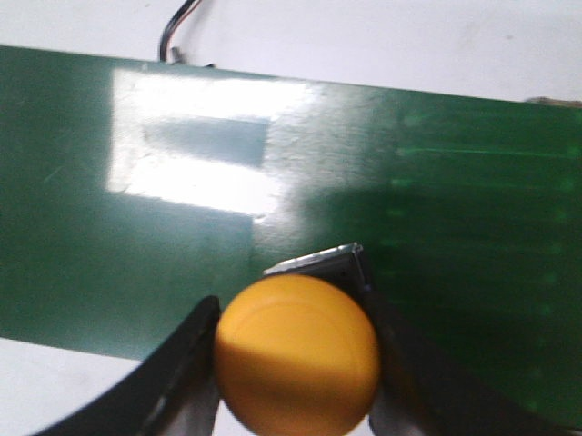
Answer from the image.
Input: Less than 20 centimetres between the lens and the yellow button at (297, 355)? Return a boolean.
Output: True
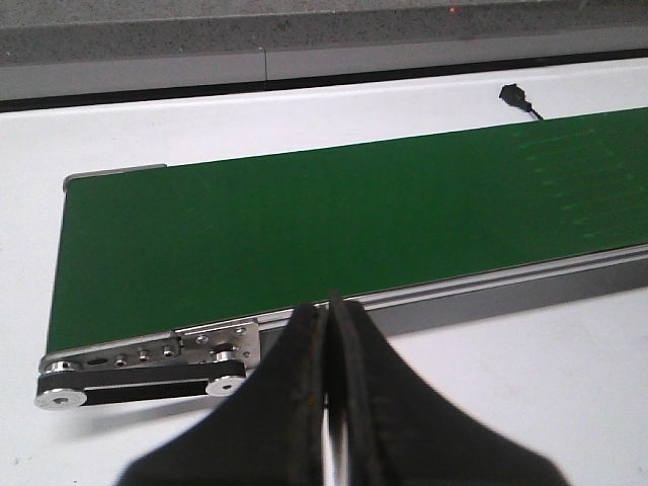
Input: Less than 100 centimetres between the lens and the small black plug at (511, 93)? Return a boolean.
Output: True
